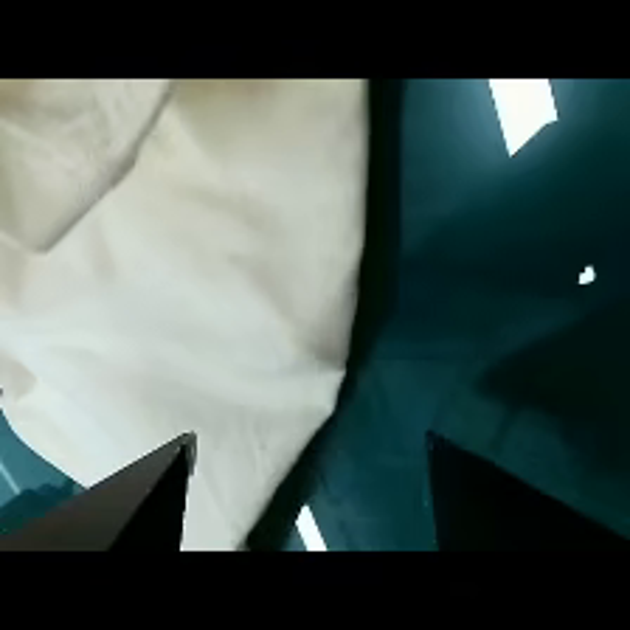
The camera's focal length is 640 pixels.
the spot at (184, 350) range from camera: 21.7 centimeters.
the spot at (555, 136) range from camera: 12.8 centimeters.
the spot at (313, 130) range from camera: 15.0 centimeters.
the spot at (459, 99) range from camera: 13.6 centimeters.
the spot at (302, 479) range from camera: 22.7 centimeters.
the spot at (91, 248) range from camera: 22.9 centimeters.
